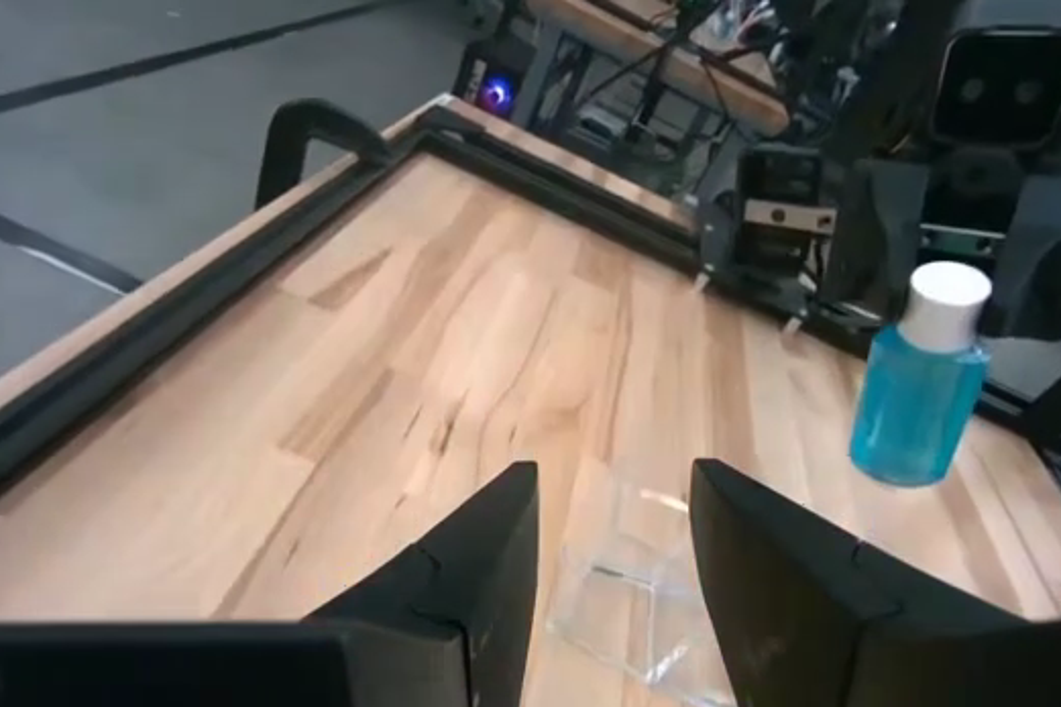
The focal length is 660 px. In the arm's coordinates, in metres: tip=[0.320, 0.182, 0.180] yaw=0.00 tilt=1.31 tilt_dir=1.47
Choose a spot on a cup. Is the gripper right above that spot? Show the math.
Cup: pixel (624, 591)
Going straight down, the gripper lands: below the image
Error right in the image ~ 0.097 m
Error up in the image ~ 0.137 m
Image right, in the arm's axes = (cos(yaw), sin(yaw)) = (cos(0.00), sin(0.00)) = (1.000, 0.000)
Image up, in the arm's axes = (-sin(yaw), cos(yaw)) = (0.000, 1.000)
Move = error right * image right + error up * image up = 0.097 * (1.000, 0.000) + 0.137 * (0.000, 1.000) = (0.097, 0.137) m
Target = tip + move = (0.320, 0.182) + (0.097, 0.137) = (0.417, 0.319) m
Distance to move = sqrt(0.097**2 + 0.137**2) = 0.168 m
Lined up (within 0.02 m)? 0.168 >= 0.02, so no
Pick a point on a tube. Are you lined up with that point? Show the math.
Tube: pixel (919, 382)
Going straight down, the gripper lands: below the image
Error right in the image ~ 0.116 m
Error up in the image ~ 0.095 m
Image right, in the arm's axes = (cos(yaw), sin(yaw)) = (cos(0.00), sin(0.00)) = (1.000, 0.000)
Image up, in the arm's axes = (-sin(yaw), cos(yaw)) = (0.000, 1.000)
Move = error right * image right + error up * image up = 0.116 * (1.000, 0.000) + 0.095 * (0.000, 1.000) = (0.116, 0.095) m
Target = tip + move = (0.320, 0.182) + (0.116, 0.095) = (0.436, 0.277) m
Distance to move = sqrt(0.116**2 + 0.095**2) = 0.150 m
Lined up (within 0.02 m)? 0.150 >= 0.02, so no
